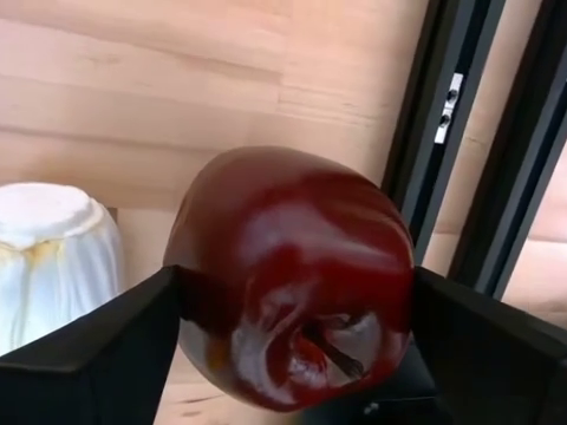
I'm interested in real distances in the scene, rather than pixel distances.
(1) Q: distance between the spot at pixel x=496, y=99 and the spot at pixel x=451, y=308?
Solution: 139 millimeters.
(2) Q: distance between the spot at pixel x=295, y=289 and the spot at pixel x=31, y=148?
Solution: 117 millimeters.
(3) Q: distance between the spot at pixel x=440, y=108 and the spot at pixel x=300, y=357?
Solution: 117 millimeters.
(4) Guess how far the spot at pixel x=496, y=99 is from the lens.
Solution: 185 millimeters.
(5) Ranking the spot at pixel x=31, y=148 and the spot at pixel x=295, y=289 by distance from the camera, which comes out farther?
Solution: The spot at pixel x=31, y=148.
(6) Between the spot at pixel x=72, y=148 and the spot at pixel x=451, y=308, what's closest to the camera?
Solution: The spot at pixel x=451, y=308.
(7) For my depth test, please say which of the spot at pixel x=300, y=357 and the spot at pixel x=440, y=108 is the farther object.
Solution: The spot at pixel x=440, y=108.
